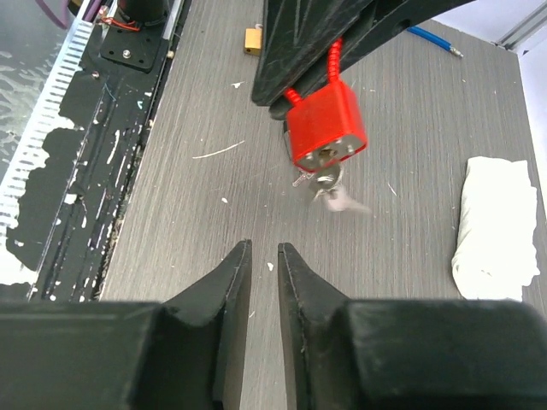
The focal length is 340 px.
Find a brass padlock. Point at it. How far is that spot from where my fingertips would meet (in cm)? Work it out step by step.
Where the fingertips would meet: pixel (264, 249), depth: about 14.9 cm
Brass padlock: pixel (253, 34), depth: about 53.3 cm
Ahead = object depth - fingertip depth = 53.3 - 14.9 = 38.4 cm
Right of the fingertips: about -2.3 cm
Down from the fingertips: about -29.6 cm
Straight-line distance = sqrt(ahead^2 + right^2 + down^2) = sqrt(38.4^2 + (-2.3)^2 + (-29.6)^2) = 48.5 cm
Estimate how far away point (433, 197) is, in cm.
55.6
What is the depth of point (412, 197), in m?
0.54
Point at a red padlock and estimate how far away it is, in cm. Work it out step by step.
Location: (326, 127)
Edges: (287, 116), (356, 98)
Span in the image = sqrt((356 - 287)^2 + (116 - 98)^2) = 71 px
True span: about 3.3 cm
Depth = focal length * true span / span in the image = 340 * 3.3 / 71 = 15.8 cm
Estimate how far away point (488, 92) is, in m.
0.69
